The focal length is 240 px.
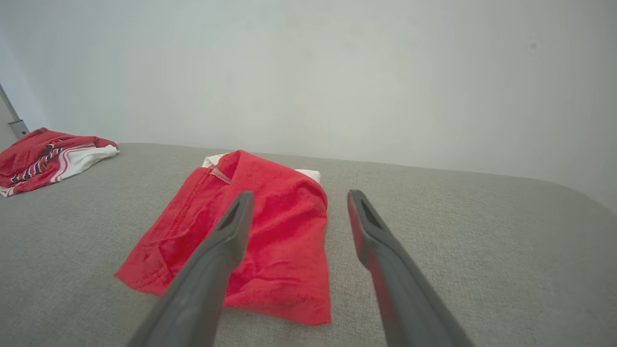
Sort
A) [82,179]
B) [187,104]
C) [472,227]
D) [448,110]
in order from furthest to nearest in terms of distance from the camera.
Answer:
1. [187,104]
2. [448,110]
3. [82,179]
4. [472,227]

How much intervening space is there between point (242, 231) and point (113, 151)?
0.562 meters

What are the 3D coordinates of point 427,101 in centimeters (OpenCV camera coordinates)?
(25.7, -19.4, 50.2)

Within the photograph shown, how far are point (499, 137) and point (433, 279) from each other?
44.9 cm

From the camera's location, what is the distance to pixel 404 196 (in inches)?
13.01

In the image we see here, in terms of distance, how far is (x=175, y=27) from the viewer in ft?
1.905

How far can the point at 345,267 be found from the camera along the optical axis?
0.229 metres

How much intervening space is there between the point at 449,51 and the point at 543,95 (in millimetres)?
201

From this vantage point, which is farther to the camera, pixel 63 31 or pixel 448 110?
pixel 63 31

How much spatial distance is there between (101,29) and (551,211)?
1.097 m

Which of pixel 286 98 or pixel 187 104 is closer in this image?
pixel 286 98

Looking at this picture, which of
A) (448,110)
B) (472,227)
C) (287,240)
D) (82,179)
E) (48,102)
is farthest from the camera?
(48,102)

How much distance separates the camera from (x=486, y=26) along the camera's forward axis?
0.416m

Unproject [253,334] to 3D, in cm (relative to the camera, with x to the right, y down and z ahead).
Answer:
(-4.3, 11.2, 18.4)

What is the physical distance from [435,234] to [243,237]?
0.789ft

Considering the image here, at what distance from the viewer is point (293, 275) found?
0.187m

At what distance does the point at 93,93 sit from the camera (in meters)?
0.757

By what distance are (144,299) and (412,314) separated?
24.1cm

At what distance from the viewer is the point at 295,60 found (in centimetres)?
53.8

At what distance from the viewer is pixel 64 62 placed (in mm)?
733

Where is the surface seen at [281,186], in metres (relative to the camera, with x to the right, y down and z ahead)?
(-0.027, -0.005, 0.233)

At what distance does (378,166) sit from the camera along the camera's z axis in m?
0.422

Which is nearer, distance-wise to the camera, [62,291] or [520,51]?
[62,291]
